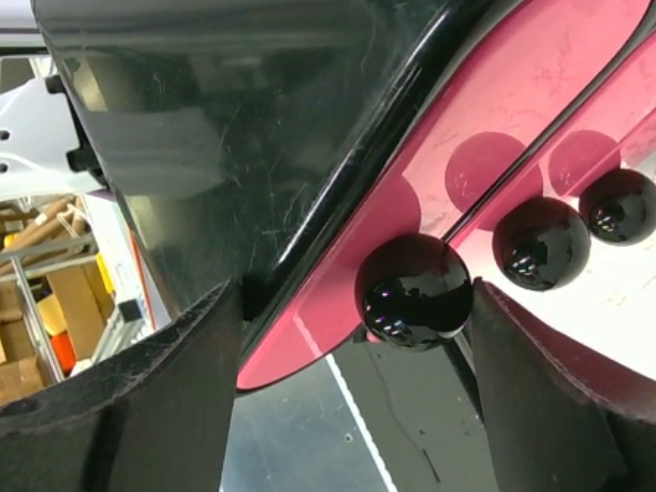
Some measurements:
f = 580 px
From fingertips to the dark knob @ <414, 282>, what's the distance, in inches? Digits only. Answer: 0.7
